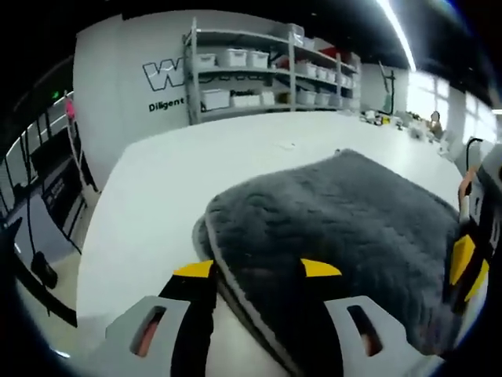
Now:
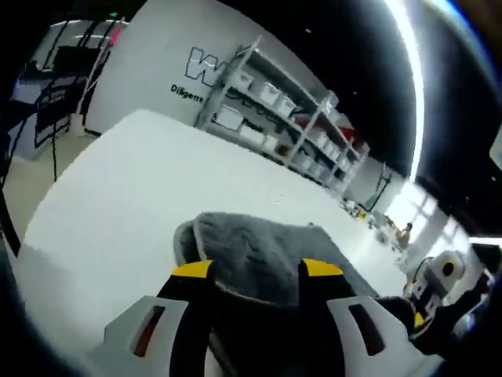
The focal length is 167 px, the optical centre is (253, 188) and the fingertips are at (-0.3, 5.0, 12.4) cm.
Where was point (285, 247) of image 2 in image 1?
[313, 188]
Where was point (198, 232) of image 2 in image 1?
[210, 223]
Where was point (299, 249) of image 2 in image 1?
[329, 184]
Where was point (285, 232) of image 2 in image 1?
[311, 173]
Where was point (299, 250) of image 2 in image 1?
[330, 185]
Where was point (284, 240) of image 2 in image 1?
[310, 182]
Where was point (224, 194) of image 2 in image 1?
[234, 168]
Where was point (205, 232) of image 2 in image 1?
[216, 220]
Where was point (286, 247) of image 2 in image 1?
[315, 188]
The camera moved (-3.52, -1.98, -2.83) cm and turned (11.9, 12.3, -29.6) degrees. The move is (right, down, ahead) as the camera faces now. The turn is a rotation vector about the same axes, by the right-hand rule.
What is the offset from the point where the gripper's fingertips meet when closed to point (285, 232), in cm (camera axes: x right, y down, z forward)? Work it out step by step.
In image 1: (311, 173)
Lens distortion: small
With the camera's turn undone = (311, 173) rotated by (-11.9, -12.3, 29.6) degrees = (266, 227)
Disparity in x = 266 - 285 = -19 px
Pixels from centre = 266 - 253 = 13 px
Depth = (focal length · move right - pixels from centre · move ahead) / disparity = (167 · (-3.52) - 13 · (-2.83)) / (-19) = (-587.84 - (-36.79)) / (-19) = -551.05 / (-19) = 29.0 cm
Right of the camera ≈ 5.8 cm
Down from the camera ≈ 8.0 cm
Offset = (right, down, depth) - fingertips = (5.8, 8.0, 29.0) - (-0.3, 5.0, 12.4) = (6.1, 3.0, 16.6) cm
Between the fingers? no
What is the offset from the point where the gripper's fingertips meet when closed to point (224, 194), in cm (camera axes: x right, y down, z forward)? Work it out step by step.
In image 1: (234, 168)
Lens distortion: small
With the camera's turn undone = (234, 168) rotated by (-11.9, -12.3, 29.6) degrees = (202, 185)
Disparity in x = 202 - 224 = -22 px
Pixels from centre = 202 - 253 = -51 px
Depth = (focal length · move right - pixels from centre · move ahead) / disparity = (167 · (-3.52) - (-51) · (-2.83)) / (-22) = (-587.84 - 144.33) / (-22) = -732.17 / (-22) = 33.3 cm
Right of the camera = (x - centre x) · depth / focal length = (224 - 253) · 33.3 / 167 = -5.8 cm
Down from the camera = (y - centre y) · depth / focal length = (194 - 188) · 33.3 / 167 = 1.2 cm
Offset = (right, down, depth) - fingertips = (-5.8, 1.2, 33.3) - (-0.3, 5.0, 12.4) = (-5.5, -3.8, 20.9) cm
Between the fingers? no
